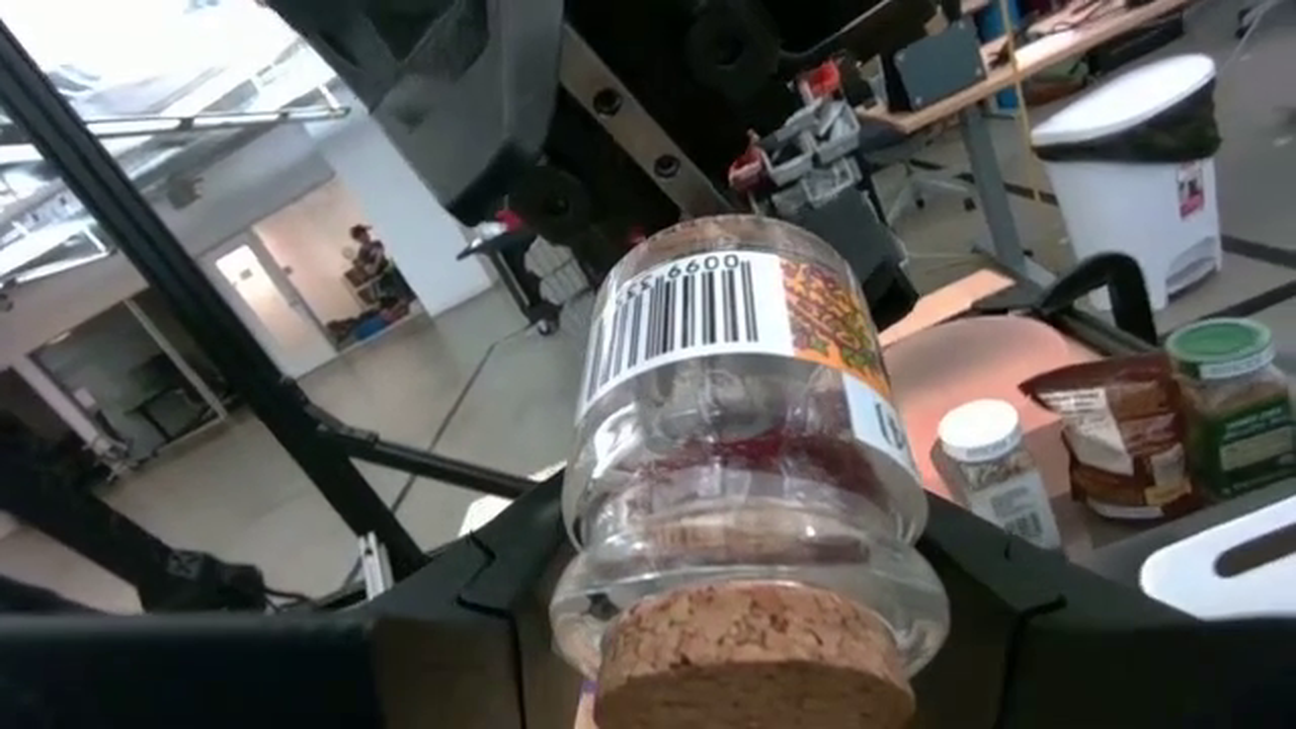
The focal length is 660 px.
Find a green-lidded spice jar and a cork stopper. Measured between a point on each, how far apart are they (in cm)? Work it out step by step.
Green-lidded spice jar: pixel (1222, 347), depth ~ 35.4 cm
Cork stopper: pixel (732, 655), depth ~ 5.9 cm
Difference in the image plane ~ 30.7 cm
Depth difference = 35.4 - 5.9 = 29.5 cm
Straight-line distance = sqrt(difference in the image plane**2 + depth difference**2) = sqrt(30.7**2 + 29.5**2) = 42.6 cm
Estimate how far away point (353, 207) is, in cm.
468.3
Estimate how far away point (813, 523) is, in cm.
6.8
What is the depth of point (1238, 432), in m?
0.362
